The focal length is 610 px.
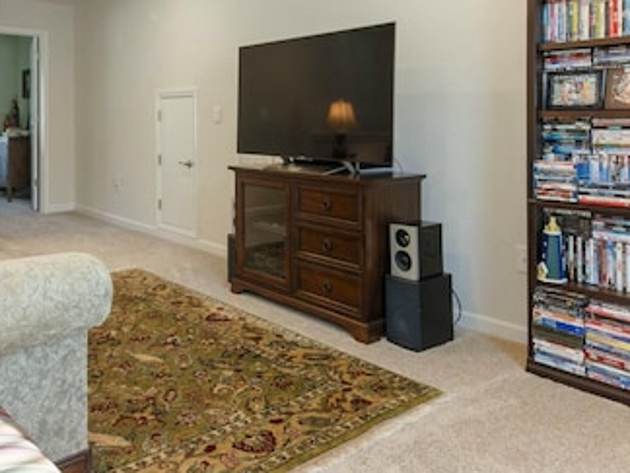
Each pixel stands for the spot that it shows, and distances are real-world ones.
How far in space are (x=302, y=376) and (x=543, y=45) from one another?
70.5 inches

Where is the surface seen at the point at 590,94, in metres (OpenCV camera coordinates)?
(1.16, -0.62, 2.77)

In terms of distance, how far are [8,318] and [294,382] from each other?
1.49 metres

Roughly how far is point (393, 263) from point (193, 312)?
3.90 feet

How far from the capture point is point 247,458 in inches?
82.6

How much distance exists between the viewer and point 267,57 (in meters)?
3.78

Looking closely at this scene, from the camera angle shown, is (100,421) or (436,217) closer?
(100,421)

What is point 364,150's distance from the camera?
10.7 feet

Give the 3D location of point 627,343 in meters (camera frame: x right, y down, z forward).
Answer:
(1.20, 0.40, 2.68)

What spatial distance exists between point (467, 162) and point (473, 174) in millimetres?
70

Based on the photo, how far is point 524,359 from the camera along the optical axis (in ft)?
10.2

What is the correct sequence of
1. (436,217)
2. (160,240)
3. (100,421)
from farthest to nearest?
(160,240) > (436,217) > (100,421)

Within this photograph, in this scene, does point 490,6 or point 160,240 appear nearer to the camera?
point 490,6

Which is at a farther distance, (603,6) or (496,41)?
(496,41)

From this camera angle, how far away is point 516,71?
316cm

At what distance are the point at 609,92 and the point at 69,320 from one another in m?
2.35

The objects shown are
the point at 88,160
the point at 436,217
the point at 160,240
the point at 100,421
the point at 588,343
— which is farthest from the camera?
the point at 88,160

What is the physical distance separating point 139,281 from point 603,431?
281 cm

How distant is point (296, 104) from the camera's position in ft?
11.9

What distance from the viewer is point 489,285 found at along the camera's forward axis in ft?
11.3

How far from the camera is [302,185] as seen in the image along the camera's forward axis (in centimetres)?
348

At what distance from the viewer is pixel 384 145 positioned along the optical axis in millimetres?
3161

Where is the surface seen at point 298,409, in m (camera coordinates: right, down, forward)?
(-0.08, 0.66, 2.46)
